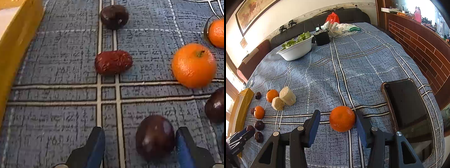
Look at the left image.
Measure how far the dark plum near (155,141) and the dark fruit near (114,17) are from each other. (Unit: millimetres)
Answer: roughly 125mm
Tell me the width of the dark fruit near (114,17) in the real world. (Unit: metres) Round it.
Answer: roughly 0.03m
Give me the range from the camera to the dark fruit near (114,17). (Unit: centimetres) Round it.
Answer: roughly 18cm
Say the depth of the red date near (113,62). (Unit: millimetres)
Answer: roughly 148mm
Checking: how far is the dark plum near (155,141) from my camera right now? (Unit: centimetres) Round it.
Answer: roughly 11cm
